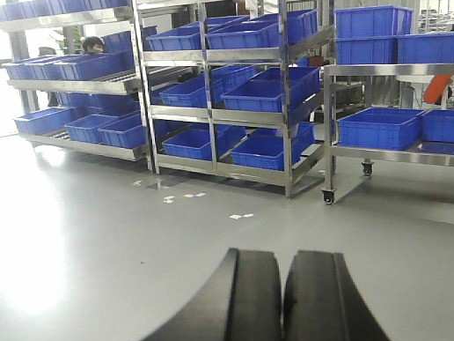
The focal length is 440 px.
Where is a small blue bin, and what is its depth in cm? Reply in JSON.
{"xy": [370, 21], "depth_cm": 230.3}
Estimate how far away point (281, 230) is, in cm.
230.4
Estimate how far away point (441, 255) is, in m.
1.976
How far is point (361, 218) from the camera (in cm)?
240.8
